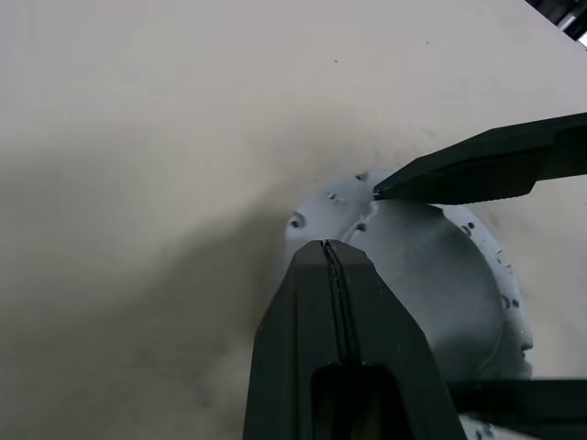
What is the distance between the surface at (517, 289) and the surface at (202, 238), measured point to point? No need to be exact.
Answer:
Somewhere around 11 cm.
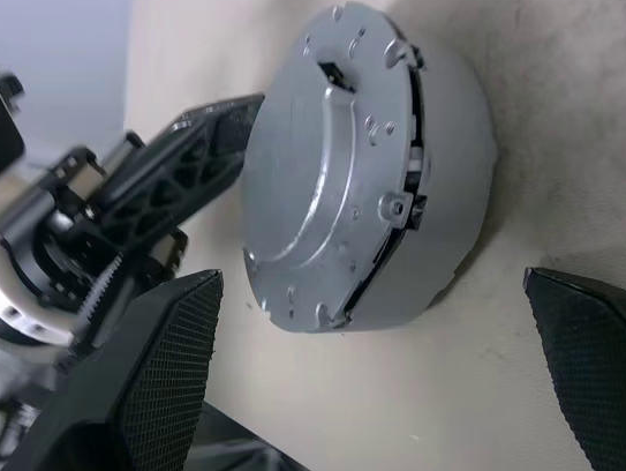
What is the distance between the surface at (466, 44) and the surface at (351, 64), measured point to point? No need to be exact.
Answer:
Somewhere around 4 cm.
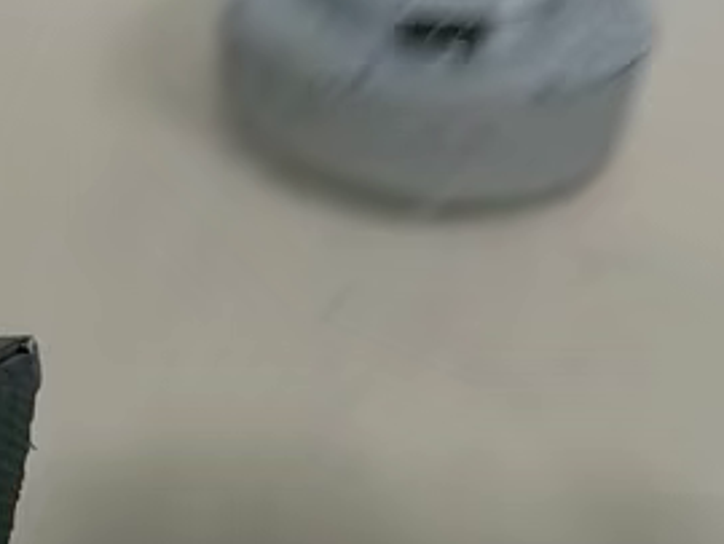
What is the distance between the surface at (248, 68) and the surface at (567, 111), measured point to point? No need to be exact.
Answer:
Somewhere around 6 cm.
